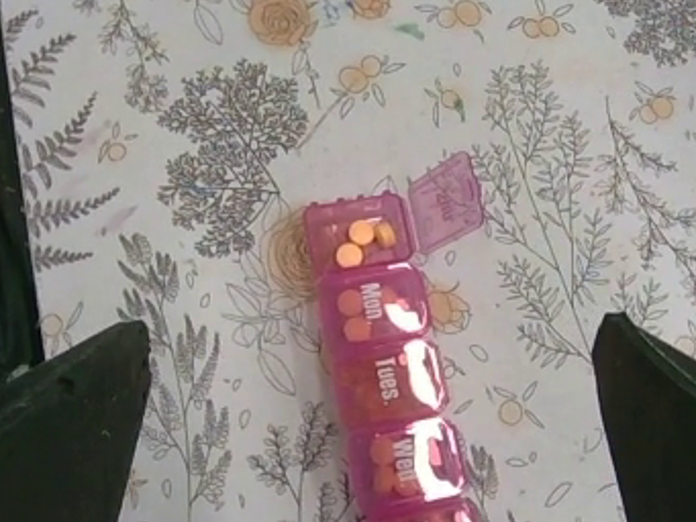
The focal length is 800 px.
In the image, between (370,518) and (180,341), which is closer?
(370,518)

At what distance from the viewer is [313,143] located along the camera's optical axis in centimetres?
33.1

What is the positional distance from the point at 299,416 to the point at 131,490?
6.5cm

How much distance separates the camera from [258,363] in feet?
1.01

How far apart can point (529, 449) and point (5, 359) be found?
0.20m

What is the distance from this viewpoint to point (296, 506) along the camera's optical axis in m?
0.30

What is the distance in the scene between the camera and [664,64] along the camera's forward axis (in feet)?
1.14

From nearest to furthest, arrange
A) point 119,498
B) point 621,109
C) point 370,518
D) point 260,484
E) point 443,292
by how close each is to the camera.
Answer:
point 119,498
point 370,518
point 260,484
point 443,292
point 621,109

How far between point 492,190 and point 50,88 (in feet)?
0.61

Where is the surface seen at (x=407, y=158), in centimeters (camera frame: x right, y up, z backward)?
(2.5, 4.3, -33.1)

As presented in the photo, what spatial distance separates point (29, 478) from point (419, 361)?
0.651 feet

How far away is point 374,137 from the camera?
333mm

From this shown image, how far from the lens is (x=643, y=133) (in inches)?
13.35

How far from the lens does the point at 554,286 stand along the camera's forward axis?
0.32 metres

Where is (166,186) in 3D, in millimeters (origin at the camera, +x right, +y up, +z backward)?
(-72, 30, -324)

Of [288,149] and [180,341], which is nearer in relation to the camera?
[180,341]

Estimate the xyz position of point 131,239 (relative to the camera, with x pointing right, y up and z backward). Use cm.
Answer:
(-8.5, 0.9, -31.8)

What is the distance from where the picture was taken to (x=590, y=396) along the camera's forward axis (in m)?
0.31

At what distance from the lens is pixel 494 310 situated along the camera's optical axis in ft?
1.04

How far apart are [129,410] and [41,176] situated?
0.688 feet

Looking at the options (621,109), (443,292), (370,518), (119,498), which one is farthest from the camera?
(621,109)

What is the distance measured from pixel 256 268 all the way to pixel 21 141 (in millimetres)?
108

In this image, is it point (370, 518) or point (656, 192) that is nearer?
point (370, 518)
